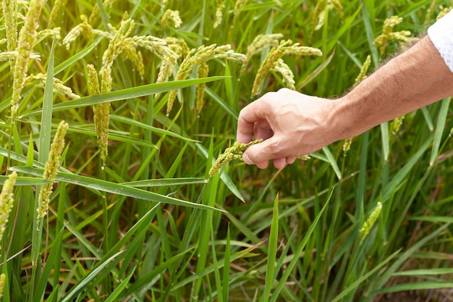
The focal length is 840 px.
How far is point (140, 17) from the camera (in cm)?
157.8
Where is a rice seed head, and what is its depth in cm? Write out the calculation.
Position in the image: (100, 115)
Opposite edges: (91, 64), (105, 164)
Apparent size = √((105 − 91)² + (164 − 64)²) = 101 px
True size ≈ 12.7 cm
Distance from the camera = focal length × true size / apparent size = 840 × 12.7 / 101 = 105.6 cm
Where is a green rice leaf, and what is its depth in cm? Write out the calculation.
Position in the image: (114, 188)
Opposite edges: (11, 168), (223, 210)
Apparent size = √((223 − 11)² + (210 − 168)²) = 216 px
True size ≈ 26.6 cm
Distance from the camera = focal length × true size / apparent size = 840 × 26.6 / 216 = 103.4 cm
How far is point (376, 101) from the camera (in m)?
1.16
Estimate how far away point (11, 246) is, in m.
1.14
